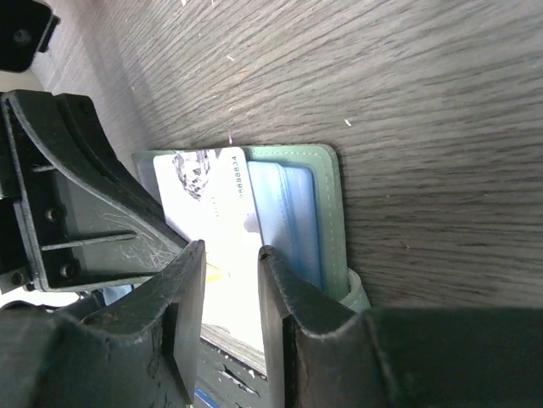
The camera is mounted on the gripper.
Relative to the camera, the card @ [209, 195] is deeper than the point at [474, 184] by 7.5cm.
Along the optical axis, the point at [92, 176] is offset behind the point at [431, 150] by 7.7cm.
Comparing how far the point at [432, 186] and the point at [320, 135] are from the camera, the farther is the point at [320, 135].
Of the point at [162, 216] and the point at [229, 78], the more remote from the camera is the point at [162, 216].
